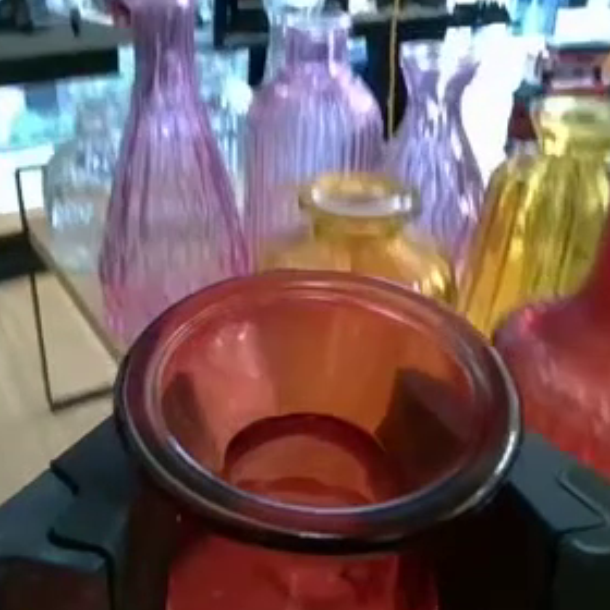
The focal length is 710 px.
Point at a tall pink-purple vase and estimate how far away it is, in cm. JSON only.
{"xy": [432, 162], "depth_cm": 32.3}
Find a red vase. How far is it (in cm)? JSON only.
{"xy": [310, 452], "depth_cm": 9.6}
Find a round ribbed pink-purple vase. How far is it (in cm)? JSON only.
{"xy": [314, 112], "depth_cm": 30.1}
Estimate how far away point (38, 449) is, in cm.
46.9
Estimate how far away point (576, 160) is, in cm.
22.6
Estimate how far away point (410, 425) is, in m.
0.09
